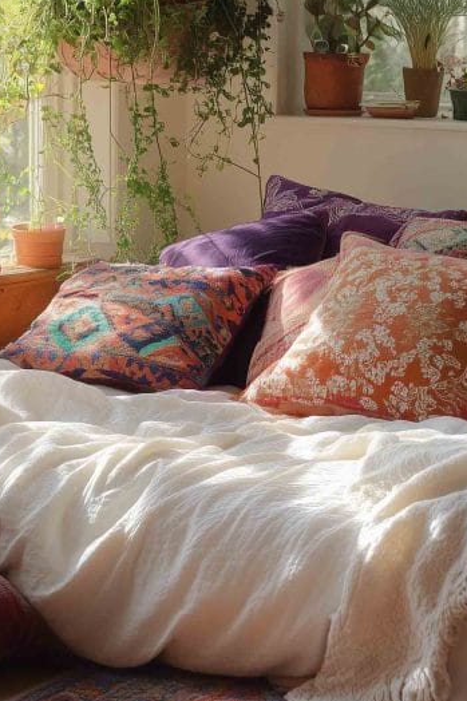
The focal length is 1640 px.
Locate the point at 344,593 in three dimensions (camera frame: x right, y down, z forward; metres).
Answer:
(0.19, 0.42, 2.89)

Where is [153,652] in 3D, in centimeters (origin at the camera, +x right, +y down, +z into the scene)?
(-15, 55, 306)

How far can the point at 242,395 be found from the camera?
12.8 feet

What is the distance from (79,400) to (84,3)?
128cm

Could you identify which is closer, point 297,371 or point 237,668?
point 237,668

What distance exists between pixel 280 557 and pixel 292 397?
779mm

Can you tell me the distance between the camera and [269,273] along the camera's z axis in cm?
419

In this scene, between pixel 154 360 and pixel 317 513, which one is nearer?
pixel 317 513

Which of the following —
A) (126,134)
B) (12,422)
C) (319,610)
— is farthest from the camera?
(126,134)

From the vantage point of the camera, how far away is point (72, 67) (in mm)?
4712

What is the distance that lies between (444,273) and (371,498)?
2.70 feet

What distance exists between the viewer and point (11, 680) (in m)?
3.18

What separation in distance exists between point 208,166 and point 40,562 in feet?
7.04

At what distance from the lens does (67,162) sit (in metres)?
4.91

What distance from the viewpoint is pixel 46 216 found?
4.89m

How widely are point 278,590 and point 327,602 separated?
87 millimetres

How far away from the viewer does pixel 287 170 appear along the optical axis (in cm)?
498

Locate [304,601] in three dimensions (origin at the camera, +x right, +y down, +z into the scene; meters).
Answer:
(0.13, 0.44, 2.95)

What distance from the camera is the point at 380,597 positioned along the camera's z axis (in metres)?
2.87

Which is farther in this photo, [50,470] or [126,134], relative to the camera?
[126,134]

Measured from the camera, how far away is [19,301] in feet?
15.0

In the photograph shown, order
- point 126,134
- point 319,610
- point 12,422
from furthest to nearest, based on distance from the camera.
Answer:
point 126,134 → point 12,422 → point 319,610

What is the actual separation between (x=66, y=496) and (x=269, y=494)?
42 cm
